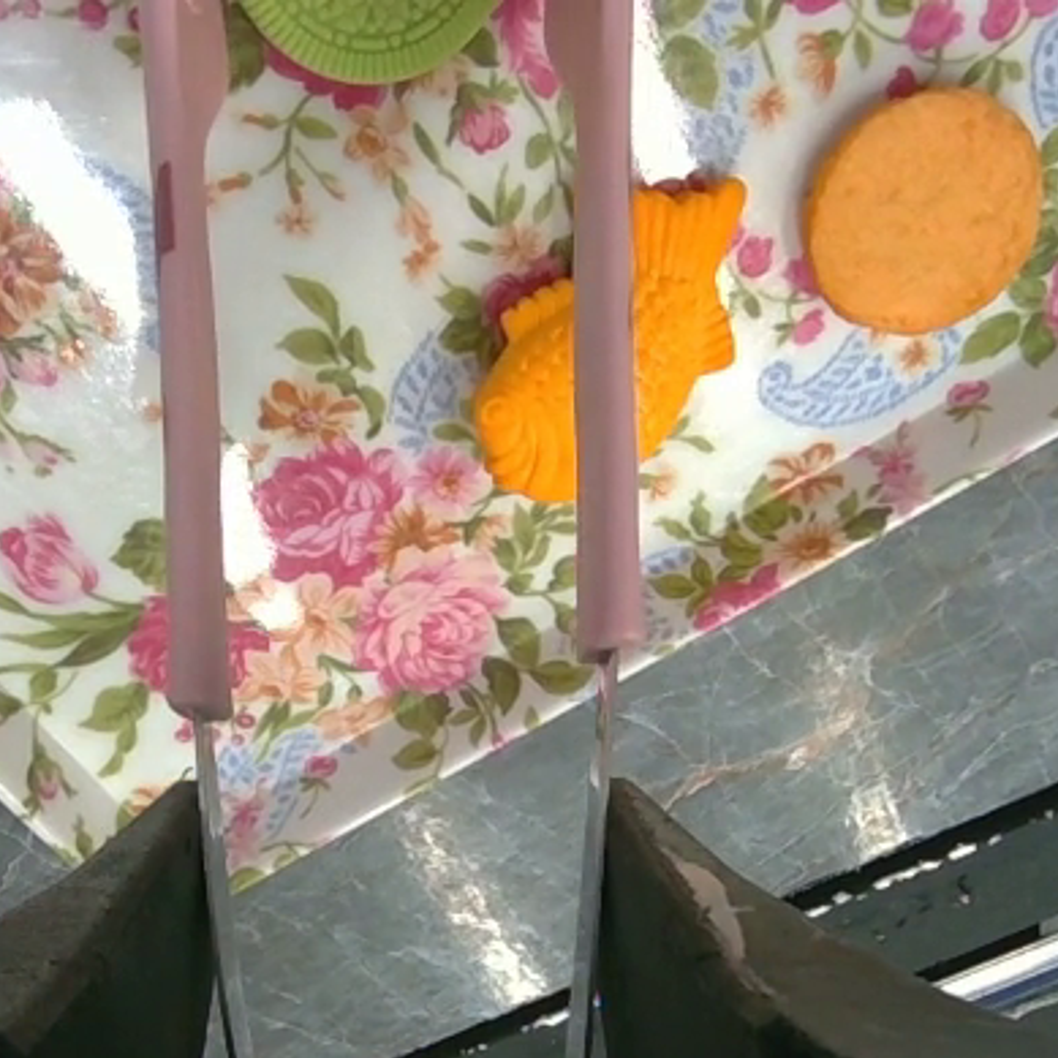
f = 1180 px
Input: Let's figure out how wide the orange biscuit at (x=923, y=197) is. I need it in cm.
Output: about 4.3 centimeters
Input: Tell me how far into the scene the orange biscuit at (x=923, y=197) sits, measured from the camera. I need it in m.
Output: about 0.203 meters
